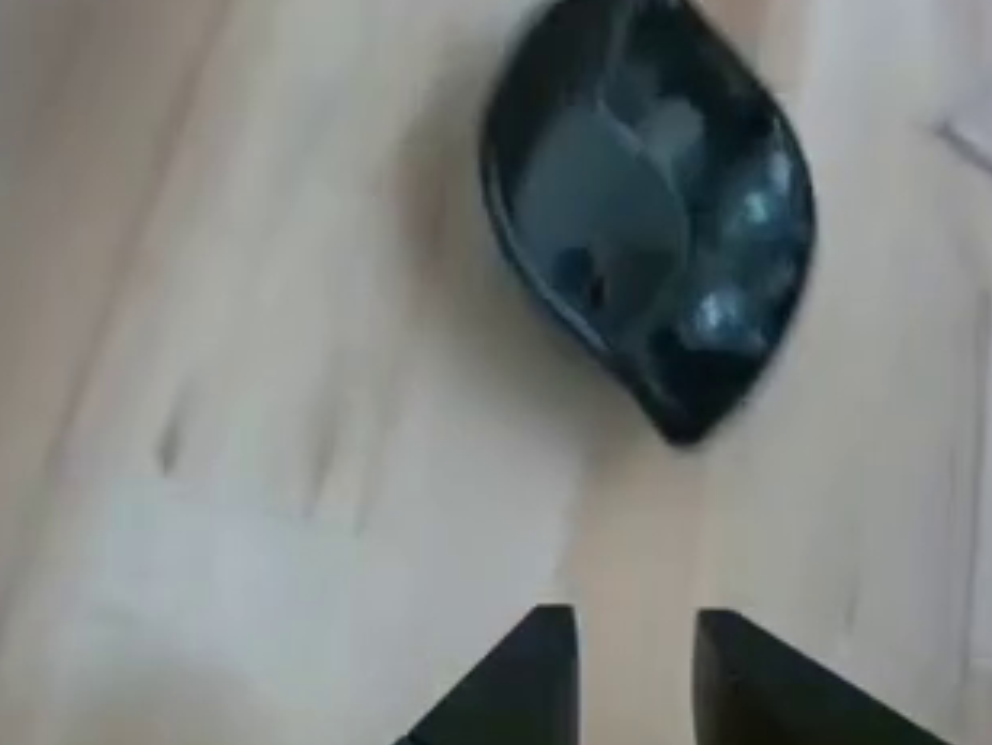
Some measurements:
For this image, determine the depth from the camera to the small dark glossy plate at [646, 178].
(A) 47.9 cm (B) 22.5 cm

B

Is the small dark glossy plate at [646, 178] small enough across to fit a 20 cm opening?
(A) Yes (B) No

A

